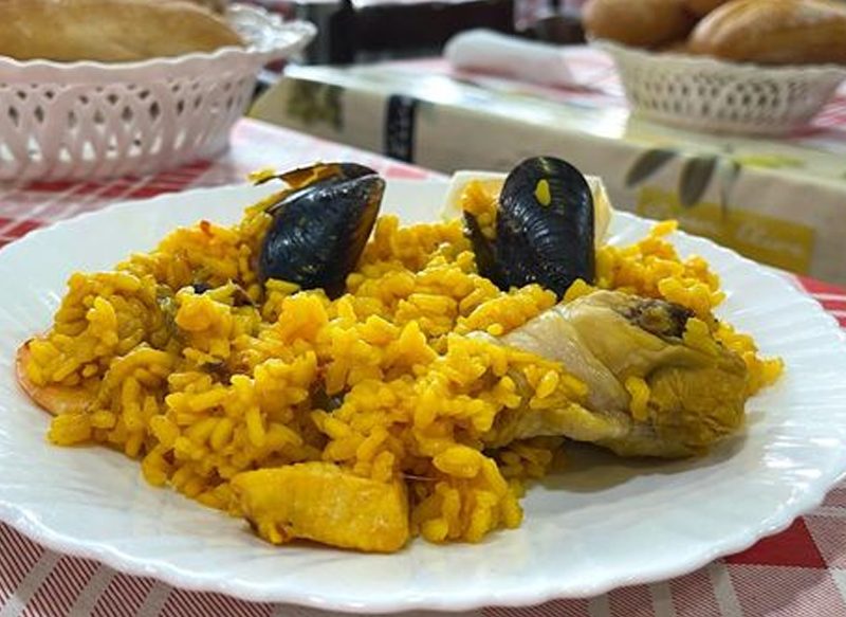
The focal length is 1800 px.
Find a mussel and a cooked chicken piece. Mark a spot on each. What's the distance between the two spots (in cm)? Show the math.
Mussel: pixel (538, 229), depth ≈ 59.3 cm
Cooked chicken piece: pixel (622, 359), depth ≈ 54.5 cm
Difference across the image ≈ 4.7 cm
Depth difference = 59.3 − 54.5 = 4.8 cm
Distance = √(difference across the image² + depth difference²) = √(4.7² + 4.8²) = 6.7 cm
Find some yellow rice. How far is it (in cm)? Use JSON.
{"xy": [349, 347], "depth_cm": 52.2}
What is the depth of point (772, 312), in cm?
64.5
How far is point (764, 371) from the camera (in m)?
0.591
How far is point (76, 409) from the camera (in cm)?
55.9
